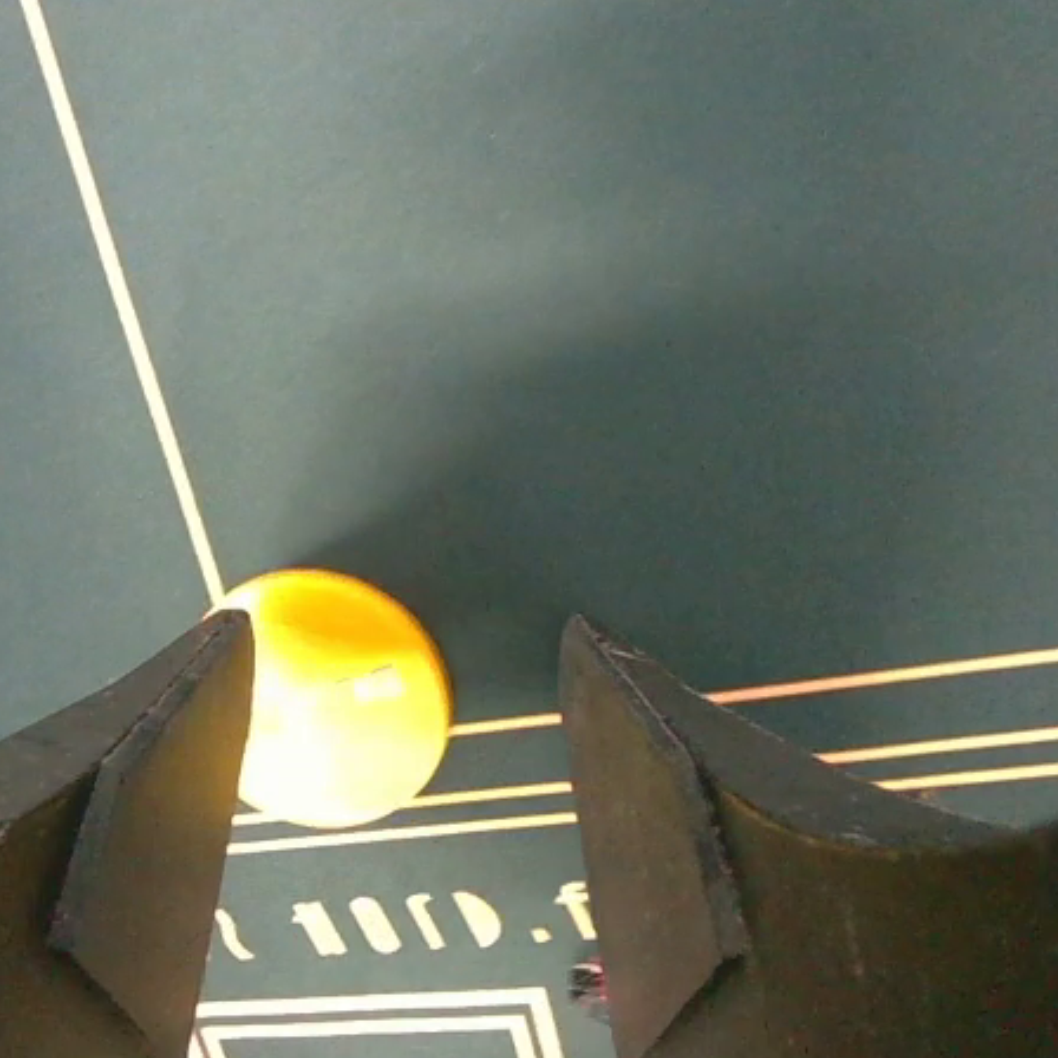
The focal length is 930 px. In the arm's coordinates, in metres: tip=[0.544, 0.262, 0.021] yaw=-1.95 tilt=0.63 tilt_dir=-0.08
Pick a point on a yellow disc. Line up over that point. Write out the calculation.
Yellow disc: pixel (353, 688)
Where the gripper would land: (411, 622)
Gap right in the image ≈ -0.011 m
Gap up in the image ≈ -0.013 m
Image right, in the arm's axes = (cos(yaw), sin(yaw)) = (cos(-1.95), sin(-1.95)) = (-0.370, -0.929)
Image up, in the arm's axes = (-sin(yaw), cos(yaw)) = (0.929, -0.370)
Move = gap right · image right + gap up · image up = -0.011 · (-0.370, -0.929) + (-0.013) · (0.929, -0.370) = (-0.008, 0.015) m
New position = tip + move = (0.544, 0.262) + (-0.008, 0.015) = (0.536, 0.277) m
Length of the move = √((-0.008)² + 0.015²) = 0.017 m
Lined up before the move (within 0.02 m)? 0.017 < 0.02, so yes
